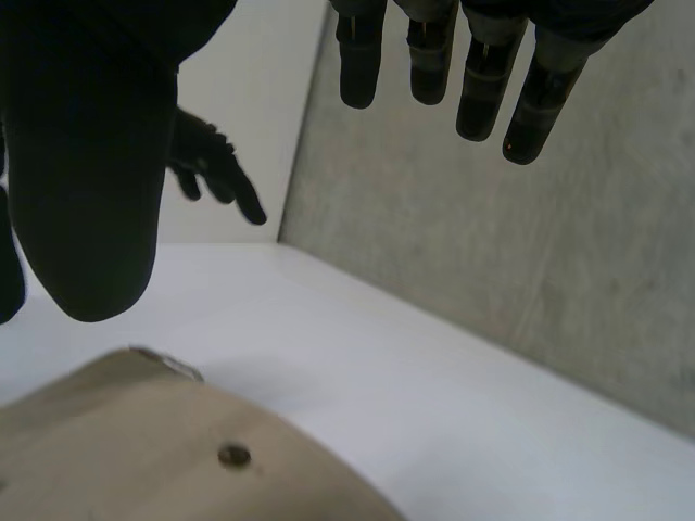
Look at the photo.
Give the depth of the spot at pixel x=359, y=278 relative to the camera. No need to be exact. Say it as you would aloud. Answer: Eighty-six centimetres
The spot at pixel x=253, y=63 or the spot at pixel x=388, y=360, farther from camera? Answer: The spot at pixel x=253, y=63
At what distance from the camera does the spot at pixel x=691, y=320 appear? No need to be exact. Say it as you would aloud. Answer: Fifty-three centimetres
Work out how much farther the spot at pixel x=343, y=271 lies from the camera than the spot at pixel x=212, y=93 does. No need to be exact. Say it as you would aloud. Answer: Twelve centimetres
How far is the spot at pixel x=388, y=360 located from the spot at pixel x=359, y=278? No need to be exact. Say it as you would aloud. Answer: Thirty-four centimetres
